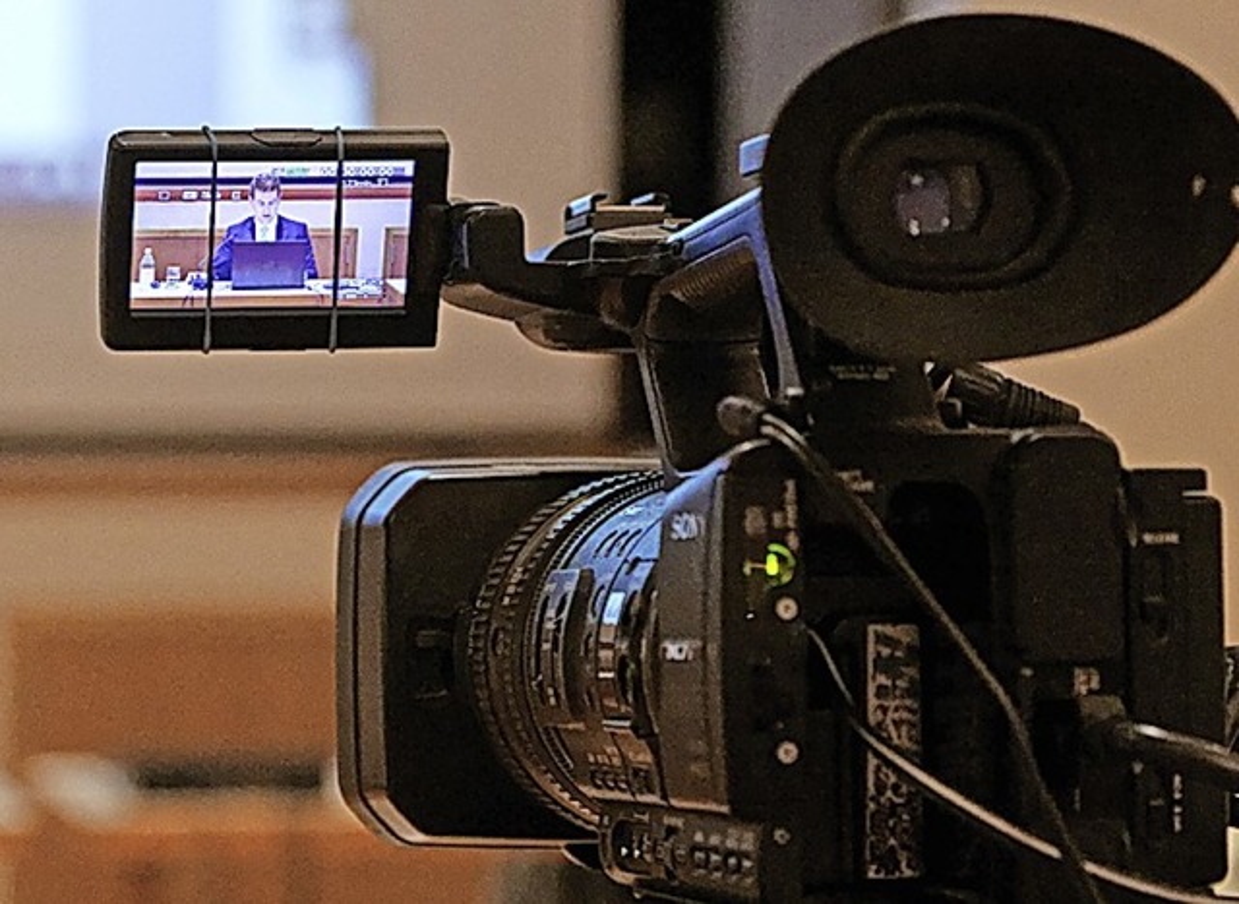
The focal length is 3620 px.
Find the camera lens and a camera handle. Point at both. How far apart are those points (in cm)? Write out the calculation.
Camera lens: pixel (574, 647), depth ≈ 92.0 cm
Camera handle: pixel (641, 304), depth ≈ 95.1 cm
Difference across the image ≈ 9.0 cm
Depth difference = 95.1 − 92.0 = 3.1 cm
Total distance = √(difference across the image² + depth difference²) = √(9.0² + 3.1²) = 9.5 cm
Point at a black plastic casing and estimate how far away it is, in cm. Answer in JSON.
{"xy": [277, 320], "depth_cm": 96.0}
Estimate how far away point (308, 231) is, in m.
0.959
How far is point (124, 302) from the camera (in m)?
0.963
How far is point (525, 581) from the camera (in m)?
0.988
